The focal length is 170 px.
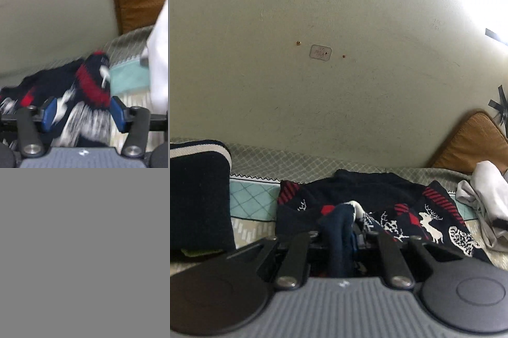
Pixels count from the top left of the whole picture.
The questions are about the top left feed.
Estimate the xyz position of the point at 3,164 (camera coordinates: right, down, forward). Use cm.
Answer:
(-2.6, 2.8, 4.9)

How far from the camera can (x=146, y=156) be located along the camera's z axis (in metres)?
0.06

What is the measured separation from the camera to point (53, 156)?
0.190 ft

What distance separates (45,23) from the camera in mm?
390

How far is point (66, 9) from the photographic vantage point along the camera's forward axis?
35.9 cm

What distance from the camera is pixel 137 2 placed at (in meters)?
0.31

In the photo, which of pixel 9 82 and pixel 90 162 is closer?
pixel 90 162

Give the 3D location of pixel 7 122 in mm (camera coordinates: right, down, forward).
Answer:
(-41, 22, 86)

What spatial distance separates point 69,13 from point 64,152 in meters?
0.36

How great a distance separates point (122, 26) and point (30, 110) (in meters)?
0.31

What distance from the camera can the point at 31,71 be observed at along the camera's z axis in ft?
1.62

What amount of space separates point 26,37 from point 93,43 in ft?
0.58

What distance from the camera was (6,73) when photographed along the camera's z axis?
0.52 m

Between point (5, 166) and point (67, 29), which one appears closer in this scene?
point (5, 166)

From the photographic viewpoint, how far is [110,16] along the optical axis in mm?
353

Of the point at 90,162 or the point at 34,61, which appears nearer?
the point at 90,162

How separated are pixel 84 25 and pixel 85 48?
0.06m
